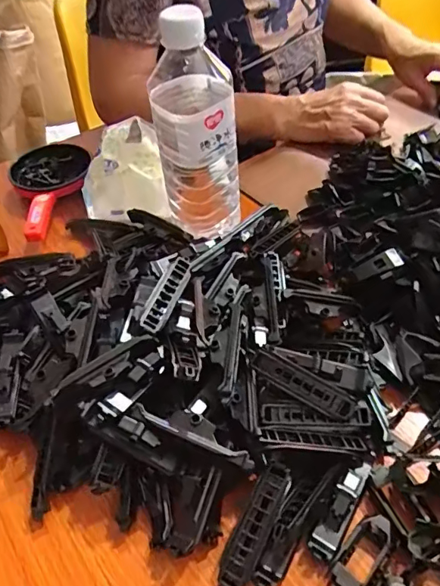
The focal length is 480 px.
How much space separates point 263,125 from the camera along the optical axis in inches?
22.73

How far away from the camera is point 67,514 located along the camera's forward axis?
0.32 meters

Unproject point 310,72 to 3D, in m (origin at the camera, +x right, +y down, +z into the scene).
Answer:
(0.134, -0.327, 0.702)

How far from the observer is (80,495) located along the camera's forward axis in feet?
1.06

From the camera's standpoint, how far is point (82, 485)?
0.33 m

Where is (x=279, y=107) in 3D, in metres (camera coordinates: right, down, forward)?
(0.072, -0.226, 0.578)

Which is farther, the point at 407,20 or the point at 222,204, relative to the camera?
the point at 407,20

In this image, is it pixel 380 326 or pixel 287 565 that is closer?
pixel 287 565

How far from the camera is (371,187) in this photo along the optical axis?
49.1cm

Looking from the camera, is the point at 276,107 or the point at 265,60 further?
the point at 265,60

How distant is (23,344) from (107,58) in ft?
1.21

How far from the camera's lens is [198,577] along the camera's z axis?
28.9 cm

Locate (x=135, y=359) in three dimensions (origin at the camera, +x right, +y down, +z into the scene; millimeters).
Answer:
(-57, 45, 324)

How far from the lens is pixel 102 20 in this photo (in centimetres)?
54.4

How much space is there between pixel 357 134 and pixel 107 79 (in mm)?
315

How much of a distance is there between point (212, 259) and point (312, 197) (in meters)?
0.18

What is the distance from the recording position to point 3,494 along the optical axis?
1.080ft

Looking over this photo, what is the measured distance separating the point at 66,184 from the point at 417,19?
122.9 cm

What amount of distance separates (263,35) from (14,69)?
2.395 ft

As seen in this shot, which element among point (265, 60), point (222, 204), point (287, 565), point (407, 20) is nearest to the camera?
point (287, 565)

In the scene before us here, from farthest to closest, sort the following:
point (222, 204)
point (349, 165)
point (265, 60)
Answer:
point (265, 60)
point (349, 165)
point (222, 204)

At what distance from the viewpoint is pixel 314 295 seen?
0.39 metres

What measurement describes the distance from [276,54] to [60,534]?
616mm
